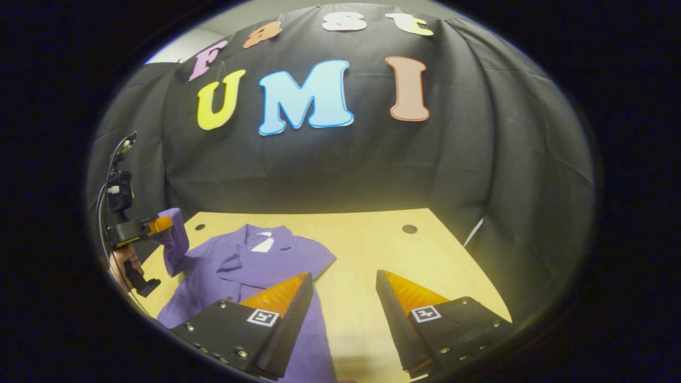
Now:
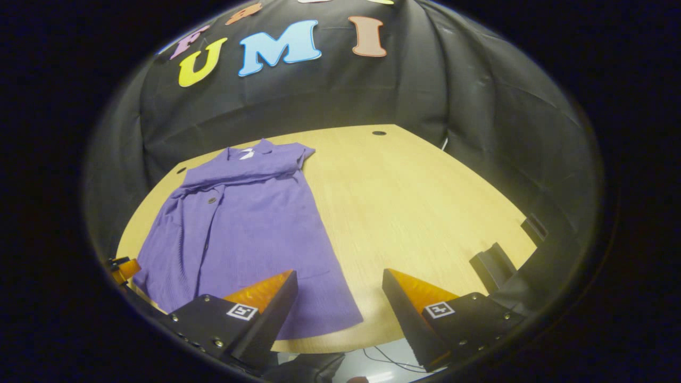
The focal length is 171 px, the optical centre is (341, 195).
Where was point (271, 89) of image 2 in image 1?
[294, 159]
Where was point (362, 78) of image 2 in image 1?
[400, 154]
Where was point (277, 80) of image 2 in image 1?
[302, 149]
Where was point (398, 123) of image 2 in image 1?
[432, 207]
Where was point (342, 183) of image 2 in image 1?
[355, 319]
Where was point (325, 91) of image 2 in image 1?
[356, 169]
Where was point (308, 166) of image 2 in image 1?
[325, 285]
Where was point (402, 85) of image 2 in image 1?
[443, 162]
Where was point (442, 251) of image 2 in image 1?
out of view
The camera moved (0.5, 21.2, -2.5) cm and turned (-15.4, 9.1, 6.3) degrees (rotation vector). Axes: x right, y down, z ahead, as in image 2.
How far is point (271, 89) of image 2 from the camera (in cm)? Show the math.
In image 1: (294, 159)
Lens distortion: too large to triangulate
Depth by eye ≈ 50.7 cm
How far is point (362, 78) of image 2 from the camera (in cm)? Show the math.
In image 1: (400, 154)
Lens distortion: too large to triangulate
Depth by eye ≈ 53.5 cm
